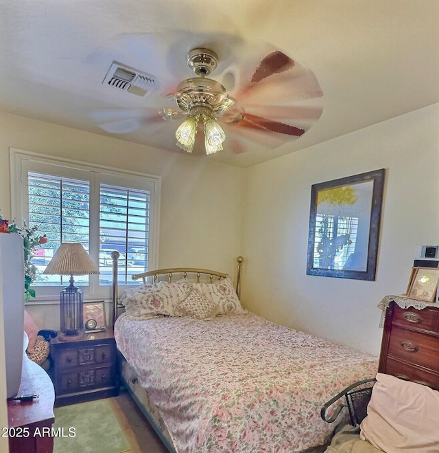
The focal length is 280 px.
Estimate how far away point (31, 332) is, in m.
2.230
